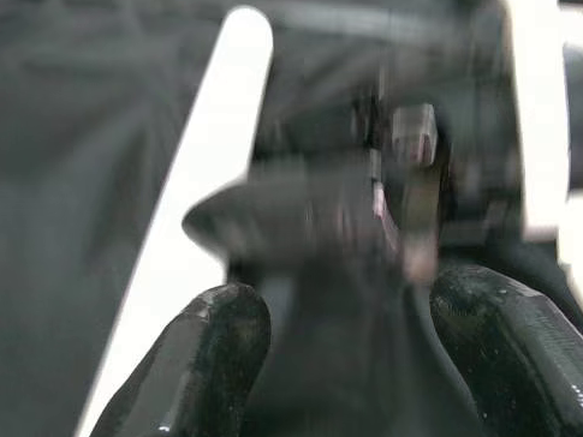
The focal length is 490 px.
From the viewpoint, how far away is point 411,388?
0.16 m

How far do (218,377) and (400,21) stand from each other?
22.8 cm

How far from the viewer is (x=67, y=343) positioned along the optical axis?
16.4cm

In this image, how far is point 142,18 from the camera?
25.3 cm

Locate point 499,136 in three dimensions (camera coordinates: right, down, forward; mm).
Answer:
(50, -20, 115)

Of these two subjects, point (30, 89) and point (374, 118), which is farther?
point (30, 89)

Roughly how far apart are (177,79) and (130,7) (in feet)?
0.21

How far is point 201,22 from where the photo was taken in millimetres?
249

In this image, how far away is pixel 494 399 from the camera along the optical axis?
2.83 inches

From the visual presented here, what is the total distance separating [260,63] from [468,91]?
0.12 meters

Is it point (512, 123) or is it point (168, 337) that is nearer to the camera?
point (168, 337)

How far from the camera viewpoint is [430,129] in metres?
0.12

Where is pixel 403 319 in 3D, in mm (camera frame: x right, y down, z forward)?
(38, 35, 164)

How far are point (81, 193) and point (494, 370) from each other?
0.17m

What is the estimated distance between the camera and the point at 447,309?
0.294 ft

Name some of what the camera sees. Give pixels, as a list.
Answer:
- white leg (203, 184)

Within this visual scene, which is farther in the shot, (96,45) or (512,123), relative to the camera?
(96,45)

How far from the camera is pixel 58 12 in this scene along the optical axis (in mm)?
258
